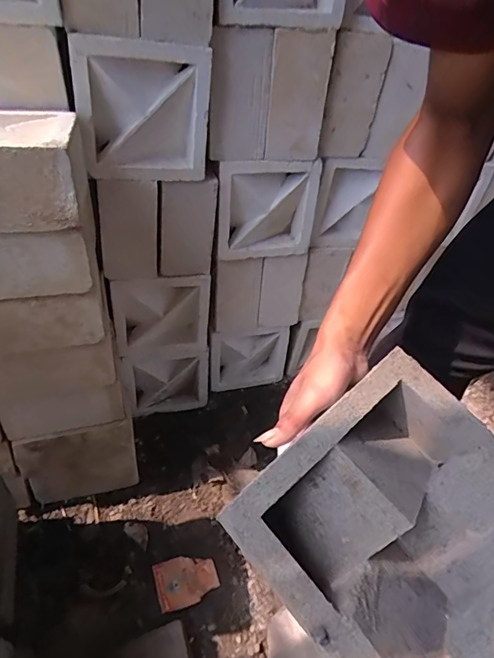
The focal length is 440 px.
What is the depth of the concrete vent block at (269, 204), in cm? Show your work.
Endpoints: (218, 208), (315, 208)
Real size ≈ 19.5 cm
Apparent size = 315 − 218 = 97 px
Distance = focal length × real size / apparent size = 440 × 19.5 / 97 = 88.5 cm
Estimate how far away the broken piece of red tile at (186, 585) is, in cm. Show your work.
Endpoints: (156, 590), (217, 572)
Real size ≈ 11.8 cm
Apparent size = √((217 − 156)² + (590 − 572)²) = 64 px
Distance = focal length × real size / apparent size = 440 × 11.8 / 64 = 81.1 cm
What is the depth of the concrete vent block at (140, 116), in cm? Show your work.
Endpoints: (140, 38), (140, 178)
Real size ≈ 22.9 cm
Apparent size = 178 − 38 = 140 px
Distance = focal length × real size / apparent size = 440 × 22.9 / 140 = 72.0 cm
